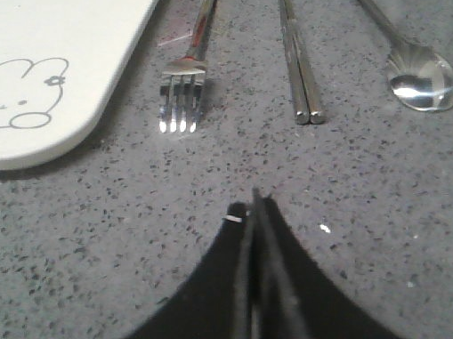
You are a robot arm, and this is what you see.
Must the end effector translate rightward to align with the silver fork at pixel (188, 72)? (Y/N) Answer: N.
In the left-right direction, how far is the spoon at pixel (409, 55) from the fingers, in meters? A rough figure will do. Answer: 0.09 meters to the right.
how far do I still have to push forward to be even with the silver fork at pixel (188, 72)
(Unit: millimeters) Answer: Approximately 127 millimeters.
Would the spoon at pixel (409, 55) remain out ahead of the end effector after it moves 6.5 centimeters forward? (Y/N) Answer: Y.
